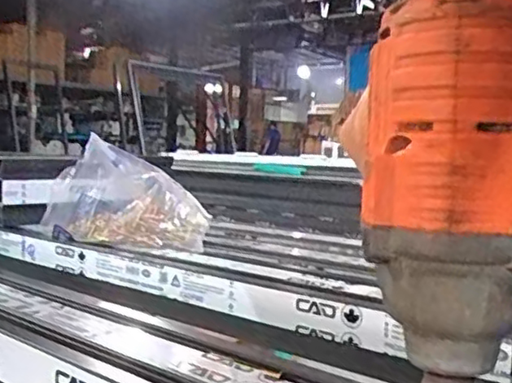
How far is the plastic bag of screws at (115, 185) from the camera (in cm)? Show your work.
Edges: (59, 175), (202, 252)
Actual size ≈ 18.8 cm
Size in pixels = √((202 − 59)² + (252 − 175)²) = 162 px
Focal length ≈ 640 px
Depth = focal length × actual size / size in pixels = 640 × 18.8 / 162 = 74.3 cm
